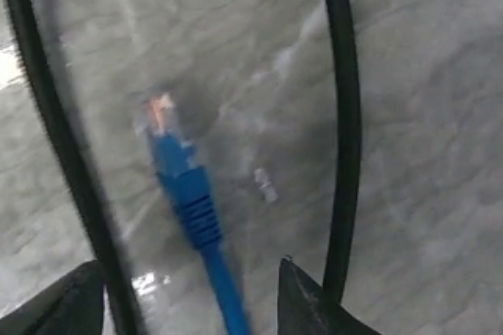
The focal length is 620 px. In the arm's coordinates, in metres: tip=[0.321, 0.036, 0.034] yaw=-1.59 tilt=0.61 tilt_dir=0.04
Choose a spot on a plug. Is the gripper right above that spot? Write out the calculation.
Plug: pixel (166, 152)
Where the gripper would land: (193, 250)
Error right in the picture: about -0.007 m
Error up in the picture: about 0.028 m
Picture right, in the arm's axes = (cos(yaw), sin(yaw)) = (cos(-1.59), sin(-1.59)) = (-0.019, -1.000)
Picture up, in the arm's axes = (-sin(yaw), cos(yaw)) = (1.000, -0.019)
Move = error right * picture right + error up * picture up = -0.007 * (-0.019, -1.000) + 0.028 * (1.000, -0.019) = (0.028, 0.006) m
Goal = tip + move = (0.321, 0.036) + (0.028, 0.006) = (0.349, 0.042) m
Distance to move = sqrt(0.028^2 + 0.006^2) = 0.029 m
Lined up (within 0.02 m)? 0.029 >= 0.02, so no
